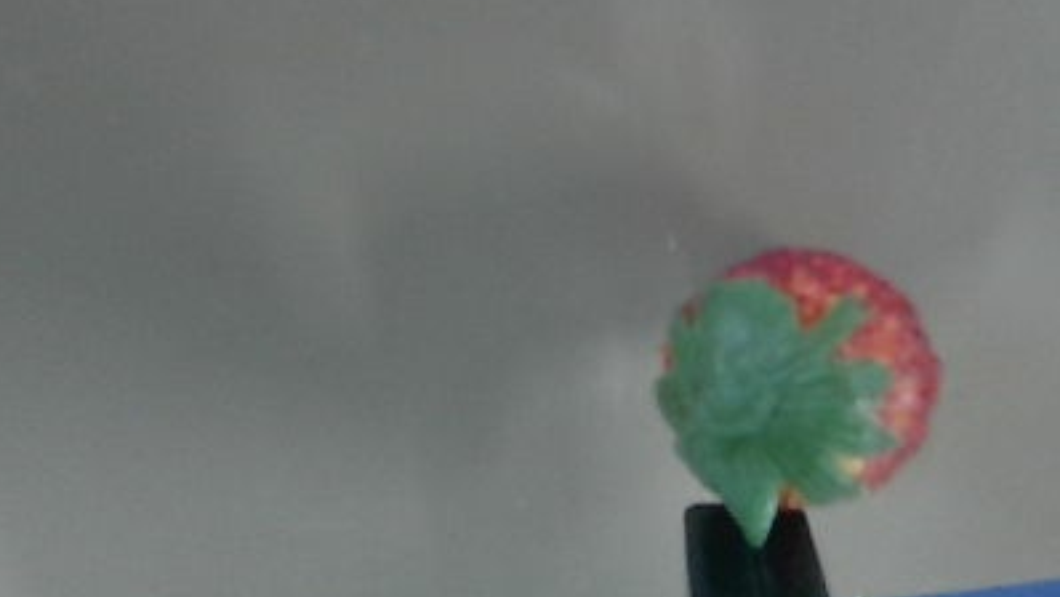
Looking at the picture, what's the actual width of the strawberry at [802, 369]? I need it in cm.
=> 3.2 centimetres.
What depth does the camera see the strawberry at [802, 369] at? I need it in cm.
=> 14.8 centimetres.
